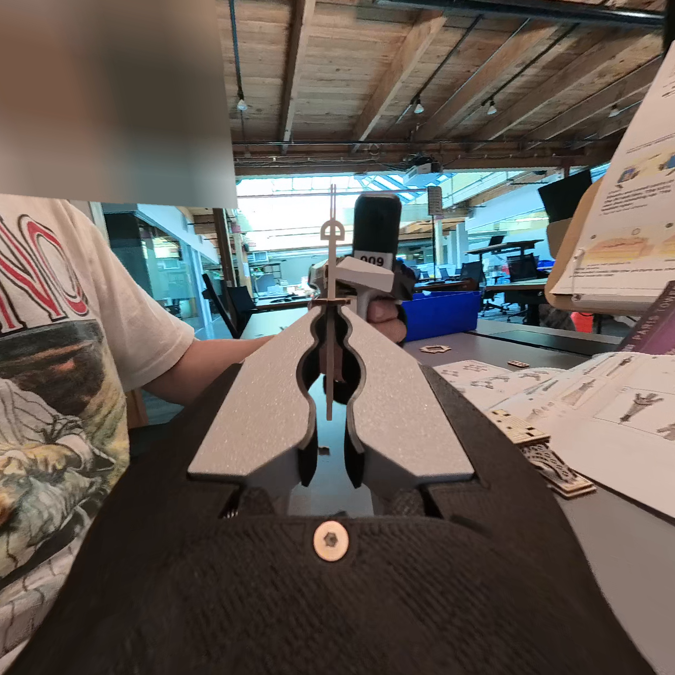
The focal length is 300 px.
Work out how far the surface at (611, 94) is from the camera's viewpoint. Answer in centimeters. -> 461.7 cm.
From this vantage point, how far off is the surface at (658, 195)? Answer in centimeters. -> 40.2 cm.
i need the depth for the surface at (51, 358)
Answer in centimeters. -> 22.5 cm.
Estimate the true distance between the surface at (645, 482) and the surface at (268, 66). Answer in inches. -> 182.5 in.
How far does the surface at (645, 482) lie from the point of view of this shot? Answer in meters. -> 0.203 m.
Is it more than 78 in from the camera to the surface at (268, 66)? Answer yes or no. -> Yes.
